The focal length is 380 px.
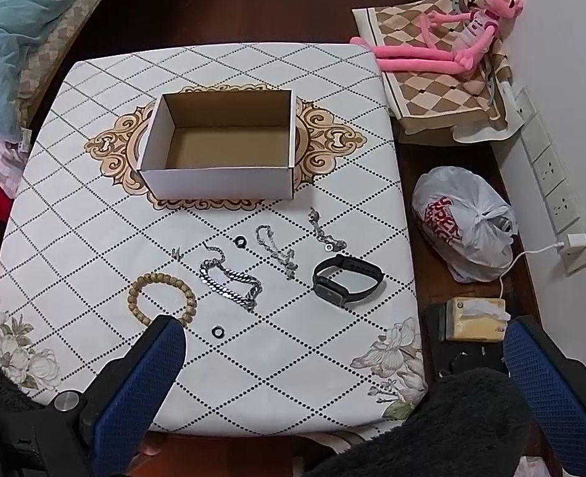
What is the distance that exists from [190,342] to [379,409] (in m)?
0.213

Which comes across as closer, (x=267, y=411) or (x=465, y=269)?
(x=267, y=411)

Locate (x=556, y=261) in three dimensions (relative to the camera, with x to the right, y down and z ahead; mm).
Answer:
(561, 59, 675)

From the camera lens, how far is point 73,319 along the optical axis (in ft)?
1.337

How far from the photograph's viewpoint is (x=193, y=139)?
50.2 centimetres

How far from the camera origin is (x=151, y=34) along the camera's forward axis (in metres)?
1.271

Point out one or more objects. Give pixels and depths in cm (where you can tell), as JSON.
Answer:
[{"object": "wooden bead bracelet", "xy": [161, 293]}, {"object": "wall power strip", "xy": [551, 173], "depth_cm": 67.0}, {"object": "thick silver chain bracelet", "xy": [231, 281]}, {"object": "pink plush toy", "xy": [477, 31], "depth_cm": 75.2}, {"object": "black smart band", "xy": [348, 279]}, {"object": "white plastic bag", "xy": [465, 222], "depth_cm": 73.4}]

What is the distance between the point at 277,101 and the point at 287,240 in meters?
0.179

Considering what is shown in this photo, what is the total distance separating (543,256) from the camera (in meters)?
0.726

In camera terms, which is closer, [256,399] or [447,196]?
[256,399]

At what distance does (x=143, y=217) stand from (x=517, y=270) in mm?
830

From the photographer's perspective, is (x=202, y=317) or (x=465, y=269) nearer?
(x=202, y=317)

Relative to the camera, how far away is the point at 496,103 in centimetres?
80.6

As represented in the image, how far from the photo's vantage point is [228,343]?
399mm

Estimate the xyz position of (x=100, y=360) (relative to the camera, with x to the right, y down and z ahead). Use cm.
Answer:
(-22.8, 14.3, 38.9)

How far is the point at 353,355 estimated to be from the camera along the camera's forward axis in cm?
39.1

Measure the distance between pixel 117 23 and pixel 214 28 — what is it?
47.9 cm

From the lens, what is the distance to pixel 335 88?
1.778ft
